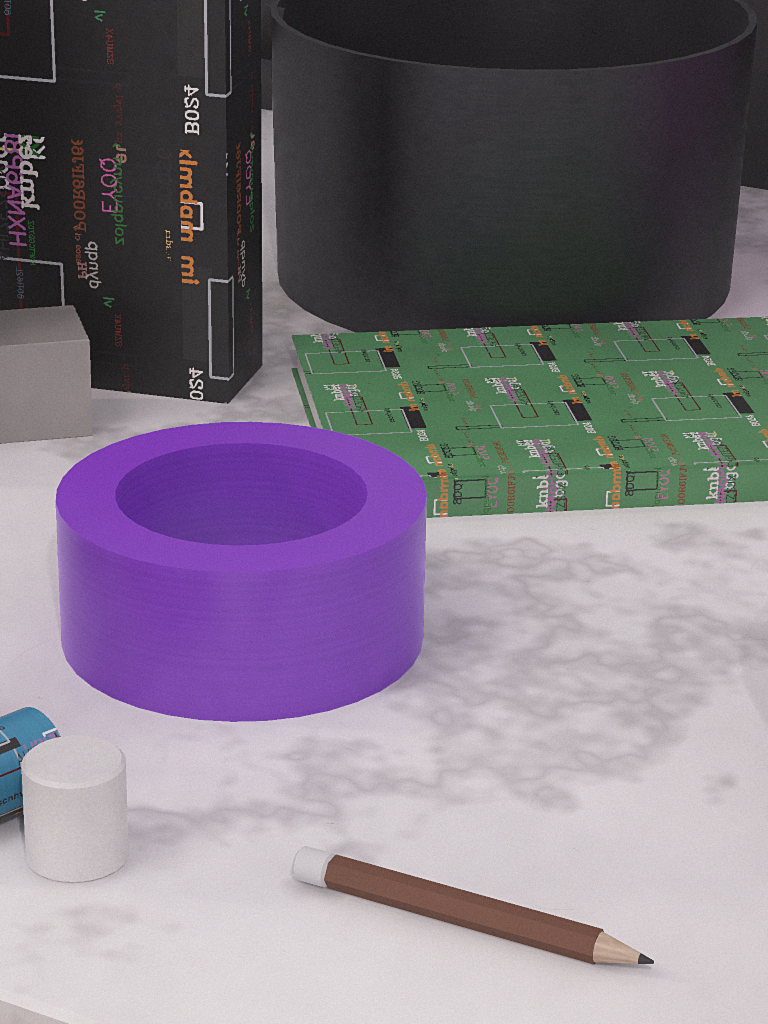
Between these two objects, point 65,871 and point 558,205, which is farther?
point 558,205

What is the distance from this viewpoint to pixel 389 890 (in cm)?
65.5

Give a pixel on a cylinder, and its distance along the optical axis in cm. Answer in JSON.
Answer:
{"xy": [75, 808], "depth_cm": 65.7}

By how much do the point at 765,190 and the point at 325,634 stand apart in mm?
556

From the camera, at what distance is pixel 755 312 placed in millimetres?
1071

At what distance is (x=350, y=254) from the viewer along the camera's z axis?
103.0cm

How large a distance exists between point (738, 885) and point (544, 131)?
396 millimetres

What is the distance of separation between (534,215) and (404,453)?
0.493ft

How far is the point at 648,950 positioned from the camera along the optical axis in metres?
0.643

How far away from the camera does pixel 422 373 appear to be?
0.961 meters

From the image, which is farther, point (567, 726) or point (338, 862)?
point (567, 726)

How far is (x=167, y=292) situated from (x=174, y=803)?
30.1 cm

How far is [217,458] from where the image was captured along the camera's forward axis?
0.813 meters

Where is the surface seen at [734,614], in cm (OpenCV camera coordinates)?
(11.1, 3.2, 81.4)

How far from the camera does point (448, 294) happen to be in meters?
1.014

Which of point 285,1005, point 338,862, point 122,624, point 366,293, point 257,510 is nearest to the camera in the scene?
point 285,1005

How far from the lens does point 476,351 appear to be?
983 millimetres

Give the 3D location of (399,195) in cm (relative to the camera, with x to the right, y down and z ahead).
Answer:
(0.6, -12.3, 100.5)
